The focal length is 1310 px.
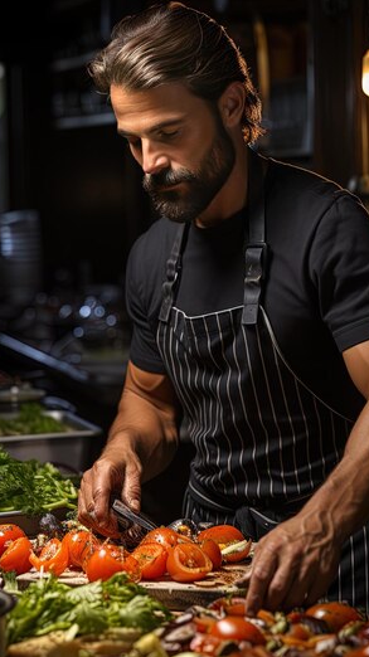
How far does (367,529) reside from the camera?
319cm

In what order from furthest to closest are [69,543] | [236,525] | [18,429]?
[18,429], [236,525], [69,543]

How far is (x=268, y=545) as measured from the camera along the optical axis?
243 cm

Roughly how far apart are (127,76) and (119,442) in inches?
36.2

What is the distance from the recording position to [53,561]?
274cm

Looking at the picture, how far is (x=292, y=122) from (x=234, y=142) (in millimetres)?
3817

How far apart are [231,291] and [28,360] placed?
403cm

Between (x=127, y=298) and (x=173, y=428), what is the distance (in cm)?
38

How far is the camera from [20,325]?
8474 millimetres

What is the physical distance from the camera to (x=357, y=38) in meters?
5.82

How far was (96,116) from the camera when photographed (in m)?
9.69

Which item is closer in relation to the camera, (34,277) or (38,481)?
(38,481)

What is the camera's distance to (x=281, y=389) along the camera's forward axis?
317 cm

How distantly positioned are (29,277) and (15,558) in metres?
7.77

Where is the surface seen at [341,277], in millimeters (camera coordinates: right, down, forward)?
(353, -114, 2939)

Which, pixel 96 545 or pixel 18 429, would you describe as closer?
pixel 96 545

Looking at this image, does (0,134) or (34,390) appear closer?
(34,390)

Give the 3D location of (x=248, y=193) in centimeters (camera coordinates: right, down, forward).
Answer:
(16, -34, 329)

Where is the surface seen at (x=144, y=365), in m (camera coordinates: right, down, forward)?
(-0.11, 0.10, 3.58)

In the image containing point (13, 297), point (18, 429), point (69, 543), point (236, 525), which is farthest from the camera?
point (13, 297)

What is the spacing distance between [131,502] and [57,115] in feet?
25.5

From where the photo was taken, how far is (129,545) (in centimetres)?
290

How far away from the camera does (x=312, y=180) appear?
10.6 ft
